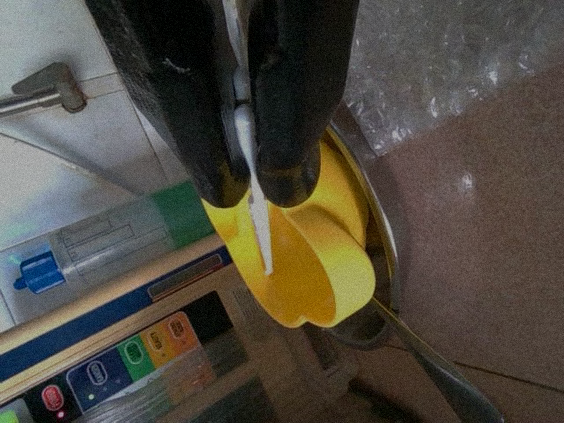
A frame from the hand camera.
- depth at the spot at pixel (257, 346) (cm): 30.4
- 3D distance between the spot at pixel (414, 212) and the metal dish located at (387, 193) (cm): 2.6
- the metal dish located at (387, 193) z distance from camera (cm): 13.6
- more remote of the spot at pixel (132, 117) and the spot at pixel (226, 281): spot at pixel (132, 117)
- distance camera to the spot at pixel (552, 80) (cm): 9.2
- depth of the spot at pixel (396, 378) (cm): 23.2
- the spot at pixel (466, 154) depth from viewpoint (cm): 12.1
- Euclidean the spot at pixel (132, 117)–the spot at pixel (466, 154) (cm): 48.7
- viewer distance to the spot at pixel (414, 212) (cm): 15.4
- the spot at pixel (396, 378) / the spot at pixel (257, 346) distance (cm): 12.0
